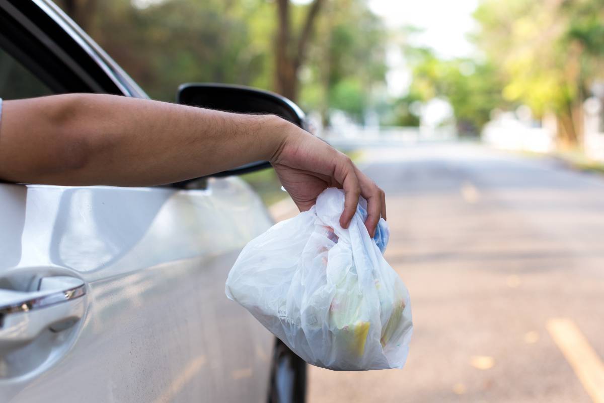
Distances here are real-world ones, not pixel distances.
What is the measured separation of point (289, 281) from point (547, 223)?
9.43m

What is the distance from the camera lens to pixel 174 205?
180 centimetres

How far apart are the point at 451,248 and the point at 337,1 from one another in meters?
27.1

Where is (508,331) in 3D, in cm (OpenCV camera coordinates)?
(148, 93, 482)

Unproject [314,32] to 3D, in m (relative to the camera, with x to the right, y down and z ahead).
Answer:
(0.68, -8.89, 35.56)

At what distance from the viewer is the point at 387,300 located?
139 cm

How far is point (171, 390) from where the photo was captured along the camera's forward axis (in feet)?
4.57

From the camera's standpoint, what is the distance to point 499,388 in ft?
12.6

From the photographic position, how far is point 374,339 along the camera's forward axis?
1.37 metres

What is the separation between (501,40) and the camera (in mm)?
48125

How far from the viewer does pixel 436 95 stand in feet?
240

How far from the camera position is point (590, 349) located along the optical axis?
4406 millimetres

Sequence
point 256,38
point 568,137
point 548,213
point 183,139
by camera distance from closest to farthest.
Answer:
point 183,139 → point 548,213 → point 256,38 → point 568,137

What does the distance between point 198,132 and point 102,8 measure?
18676mm

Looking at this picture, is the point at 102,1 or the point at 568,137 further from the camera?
the point at 568,137

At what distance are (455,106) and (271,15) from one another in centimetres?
4157

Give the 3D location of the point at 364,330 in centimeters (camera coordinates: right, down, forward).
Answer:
(12, 26, 135)

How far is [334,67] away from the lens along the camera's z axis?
151 ft

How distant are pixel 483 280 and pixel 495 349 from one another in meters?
2.04

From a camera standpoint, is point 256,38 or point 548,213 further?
point 256,38

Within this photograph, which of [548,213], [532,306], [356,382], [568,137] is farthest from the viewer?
[568,137]

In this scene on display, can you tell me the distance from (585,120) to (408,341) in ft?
126

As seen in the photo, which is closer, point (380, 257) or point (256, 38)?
point (380, 257)
